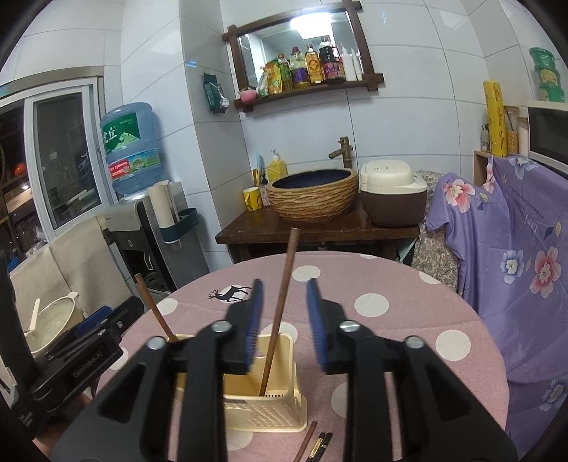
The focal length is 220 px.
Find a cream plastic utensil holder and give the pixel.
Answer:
[277, 395]

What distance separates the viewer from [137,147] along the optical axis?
2.258ft

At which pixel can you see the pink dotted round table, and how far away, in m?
[408,320], 0.330 m

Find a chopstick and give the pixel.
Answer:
(280,306)

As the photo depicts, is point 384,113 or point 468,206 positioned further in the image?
point 384,113

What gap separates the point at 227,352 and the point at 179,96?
991 mm

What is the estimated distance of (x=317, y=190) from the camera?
0.721 m

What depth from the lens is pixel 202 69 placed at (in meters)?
0.761

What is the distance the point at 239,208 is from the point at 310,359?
0.885 metres

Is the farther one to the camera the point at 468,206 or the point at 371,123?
the point at 371,123

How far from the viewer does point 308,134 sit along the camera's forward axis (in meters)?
1.045

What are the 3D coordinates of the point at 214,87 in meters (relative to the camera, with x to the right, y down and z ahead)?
(-0.315, -0.642, 0.795)

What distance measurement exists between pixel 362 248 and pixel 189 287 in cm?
59.6

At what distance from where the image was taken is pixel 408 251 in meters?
0.681

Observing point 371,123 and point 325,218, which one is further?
point 371,123

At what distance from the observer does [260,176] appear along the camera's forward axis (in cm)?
114.1

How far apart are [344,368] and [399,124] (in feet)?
3.719

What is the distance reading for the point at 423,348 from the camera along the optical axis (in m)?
0.061

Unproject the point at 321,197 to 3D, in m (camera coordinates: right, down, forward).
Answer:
(0.126, -0.112, 0.733)

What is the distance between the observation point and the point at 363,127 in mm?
946
